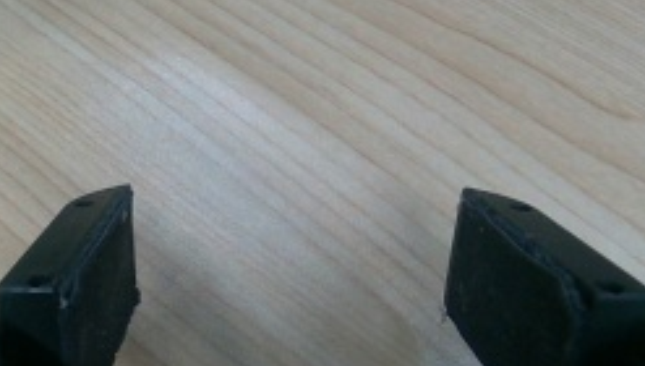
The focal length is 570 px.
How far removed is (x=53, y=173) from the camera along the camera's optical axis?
118 mm

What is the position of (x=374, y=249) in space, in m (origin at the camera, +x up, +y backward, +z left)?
(-0.014, -0.125, -0.011)

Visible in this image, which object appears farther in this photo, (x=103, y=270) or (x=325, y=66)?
(x=325, y=66)

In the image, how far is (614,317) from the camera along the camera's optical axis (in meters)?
0.071

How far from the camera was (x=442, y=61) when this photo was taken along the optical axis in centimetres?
15.5

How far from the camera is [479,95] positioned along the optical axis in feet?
0.498

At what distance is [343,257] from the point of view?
4.83 inches

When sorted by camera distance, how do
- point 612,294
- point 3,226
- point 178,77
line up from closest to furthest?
point 612,294, point 3,226, point 178,77

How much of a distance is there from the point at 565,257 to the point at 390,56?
0.283 feet

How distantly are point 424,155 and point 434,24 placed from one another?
0.042m

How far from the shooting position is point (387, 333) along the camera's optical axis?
11.7 cm

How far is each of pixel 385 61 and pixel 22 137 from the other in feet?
0.299

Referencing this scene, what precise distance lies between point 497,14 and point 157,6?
93mm

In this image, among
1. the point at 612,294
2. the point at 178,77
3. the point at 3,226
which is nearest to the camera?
the point at 612,294

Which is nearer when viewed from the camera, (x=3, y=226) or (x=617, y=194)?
(x=3, y=226)

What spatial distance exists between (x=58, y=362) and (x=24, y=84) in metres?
0.089

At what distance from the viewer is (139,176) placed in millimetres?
122

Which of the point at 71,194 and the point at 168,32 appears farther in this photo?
the point at 168,32

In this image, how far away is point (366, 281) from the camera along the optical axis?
0.121m

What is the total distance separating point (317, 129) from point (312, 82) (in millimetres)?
14

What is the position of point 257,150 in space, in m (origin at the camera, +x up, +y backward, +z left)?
(0.008, -0.131, 0.015)

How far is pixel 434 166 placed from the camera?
0.138m

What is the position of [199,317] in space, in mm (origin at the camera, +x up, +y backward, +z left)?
(-27, -110, 25)
